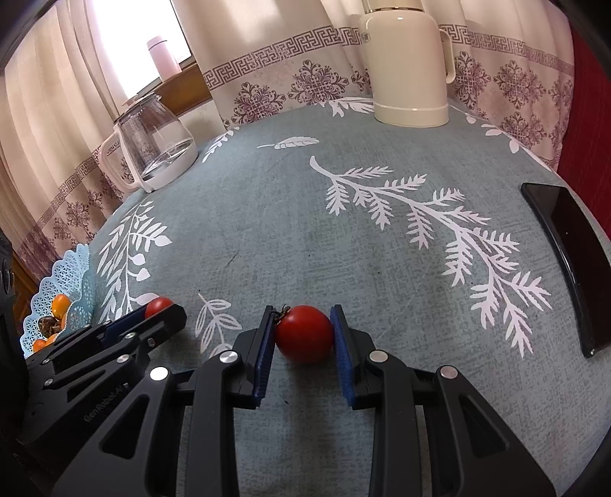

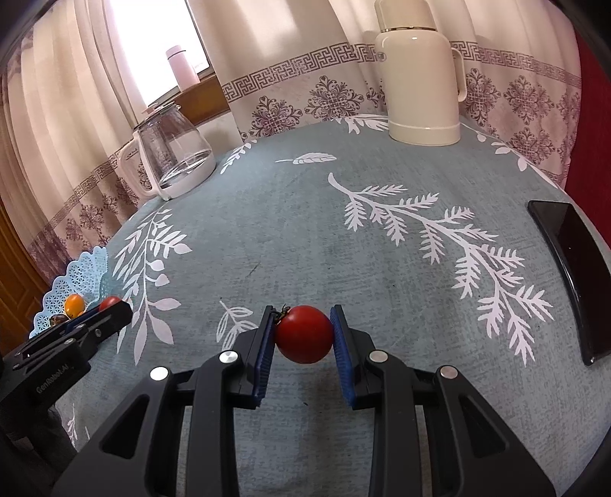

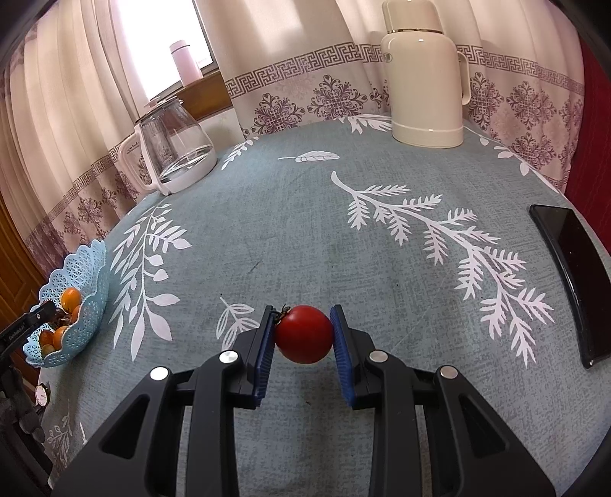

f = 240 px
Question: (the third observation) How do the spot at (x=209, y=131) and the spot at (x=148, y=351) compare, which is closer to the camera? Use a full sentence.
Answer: Of the spot at (x=209, y=131) and the spot at (x=148, y=351), nearest the camera position is the spot at (x=148, y=351).

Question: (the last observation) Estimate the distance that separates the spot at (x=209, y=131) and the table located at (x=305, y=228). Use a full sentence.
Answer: The distance from the spot at (x=209, y=131) to the table located at (x=305, y=228) is 22.8 inches.

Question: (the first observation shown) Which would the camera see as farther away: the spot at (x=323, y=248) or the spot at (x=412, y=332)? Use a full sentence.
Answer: Out of the spot at (x=323, y=248) and the spot at (x=412, y=332), the one further from the camera is the spot at (x=323, y=248).

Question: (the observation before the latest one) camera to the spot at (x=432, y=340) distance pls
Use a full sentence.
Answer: From the look of it, the spot at (x=432, y=340) is 4.5 inches from the camera.

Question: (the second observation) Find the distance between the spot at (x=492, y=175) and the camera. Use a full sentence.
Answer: Relative to the camera, the spot at (x=492, y=175) sits at a depth of 7.7 inches.

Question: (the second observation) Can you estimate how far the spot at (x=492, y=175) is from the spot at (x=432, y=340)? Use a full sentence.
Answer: The spot at (x=492, y=175) lies at a distance from the spot at (x=432, y=340) of about 8.5 inches.

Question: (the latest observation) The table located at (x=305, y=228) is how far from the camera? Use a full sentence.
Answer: The camera is separated from the table located at (x=305, y=228) by 8.6 inches.

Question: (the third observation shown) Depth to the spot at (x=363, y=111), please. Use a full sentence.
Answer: Seen from the camera, the spot at (x=363, y=111) lies at a depth of 18.8 inches.

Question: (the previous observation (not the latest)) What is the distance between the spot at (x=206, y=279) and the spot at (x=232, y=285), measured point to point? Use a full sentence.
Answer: The direct distance between the spot at (x=206, y=279) and the spot at (x=232, y=285) works out to 1.4 inches.

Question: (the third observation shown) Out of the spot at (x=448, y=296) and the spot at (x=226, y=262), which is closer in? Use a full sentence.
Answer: Looking at the spot at (x=448, y=296) and the spot at (x=226, y=262), the camera sits closer to the spot at (x=448, y=296).

